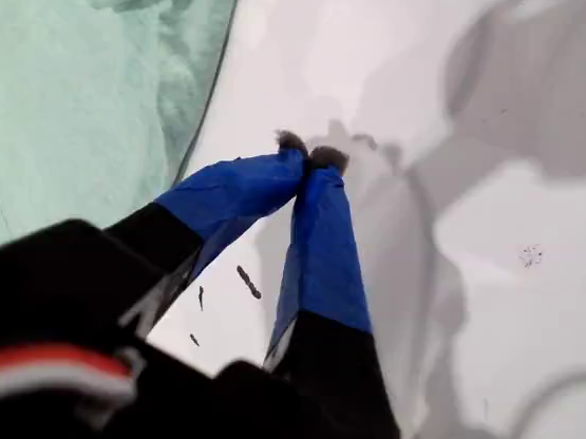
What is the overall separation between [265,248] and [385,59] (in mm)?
90

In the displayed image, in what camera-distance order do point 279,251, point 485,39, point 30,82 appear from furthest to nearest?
point 30,82, point 279,251, point 485,39

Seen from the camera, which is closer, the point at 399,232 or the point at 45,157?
the point at 399,232

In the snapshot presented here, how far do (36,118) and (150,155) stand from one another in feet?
0.326

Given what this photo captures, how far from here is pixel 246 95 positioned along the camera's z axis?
0.209 metres

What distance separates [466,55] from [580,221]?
5.9cm

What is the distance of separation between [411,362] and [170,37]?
0.536 feet

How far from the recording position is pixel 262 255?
21.8 centimetres

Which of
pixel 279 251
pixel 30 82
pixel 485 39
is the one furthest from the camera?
pixel 30 82

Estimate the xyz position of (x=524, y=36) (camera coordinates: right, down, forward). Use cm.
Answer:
(6.6, -5.2, 14.7)

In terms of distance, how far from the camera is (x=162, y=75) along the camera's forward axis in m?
0.228

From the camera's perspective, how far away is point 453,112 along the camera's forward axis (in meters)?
0.162

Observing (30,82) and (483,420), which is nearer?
(483,420)

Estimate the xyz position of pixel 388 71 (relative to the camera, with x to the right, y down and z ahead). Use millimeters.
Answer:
(32, -50, 172)

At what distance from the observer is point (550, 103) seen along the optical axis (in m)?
0.147

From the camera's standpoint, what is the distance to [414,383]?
0.610ft

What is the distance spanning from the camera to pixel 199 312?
0.811ft

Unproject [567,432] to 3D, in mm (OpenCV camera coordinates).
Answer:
(84, 65, 159)

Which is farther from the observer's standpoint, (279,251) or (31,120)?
(31,120)

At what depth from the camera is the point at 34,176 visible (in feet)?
1.029

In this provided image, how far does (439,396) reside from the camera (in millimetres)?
181

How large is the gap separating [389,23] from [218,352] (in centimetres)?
16.2

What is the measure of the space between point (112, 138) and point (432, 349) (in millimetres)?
183
